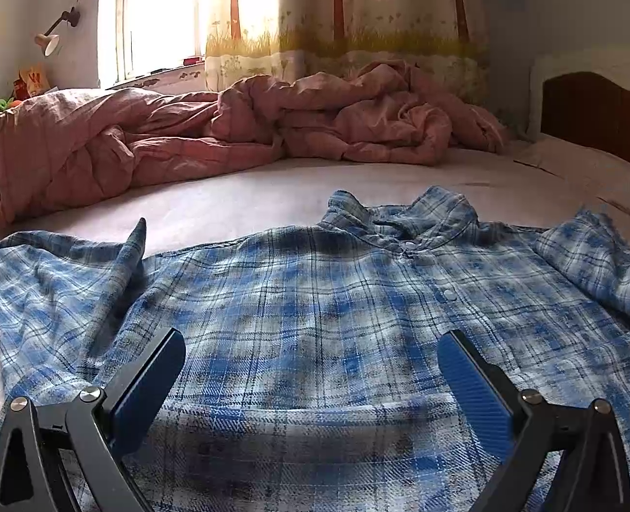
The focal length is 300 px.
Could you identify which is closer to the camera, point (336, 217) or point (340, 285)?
point (340, 285)

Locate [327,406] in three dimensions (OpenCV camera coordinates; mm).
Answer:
(8, 85, 154)

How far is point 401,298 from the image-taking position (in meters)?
0.23

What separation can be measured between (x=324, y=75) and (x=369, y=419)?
2.629 feet

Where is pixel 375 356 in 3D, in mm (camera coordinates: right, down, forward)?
(39, 64, 183)

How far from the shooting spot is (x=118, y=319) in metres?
0.20

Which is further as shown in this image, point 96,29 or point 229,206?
point 96,29

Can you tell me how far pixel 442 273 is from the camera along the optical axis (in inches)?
10.42

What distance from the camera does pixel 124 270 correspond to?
0.23 m

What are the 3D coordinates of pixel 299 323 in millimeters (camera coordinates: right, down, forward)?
(-11, 48, 211)

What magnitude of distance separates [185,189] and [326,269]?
38.0cm

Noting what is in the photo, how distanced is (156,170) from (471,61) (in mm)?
1184

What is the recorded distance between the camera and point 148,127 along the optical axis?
580 mm

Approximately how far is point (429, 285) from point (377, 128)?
0.51 m

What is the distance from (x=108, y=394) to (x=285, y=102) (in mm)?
708

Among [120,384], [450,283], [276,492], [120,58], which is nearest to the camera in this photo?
[120,384]

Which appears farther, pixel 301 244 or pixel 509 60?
pixel 509 60

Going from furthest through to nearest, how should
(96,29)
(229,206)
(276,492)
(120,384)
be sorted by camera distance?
(96,29)
(229,206)
(276,492)
(120,384)

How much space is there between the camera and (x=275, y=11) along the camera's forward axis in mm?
878

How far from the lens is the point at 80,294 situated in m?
0.22

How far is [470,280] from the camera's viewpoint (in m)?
0.25

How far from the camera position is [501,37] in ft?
3.09

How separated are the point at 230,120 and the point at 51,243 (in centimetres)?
46.8
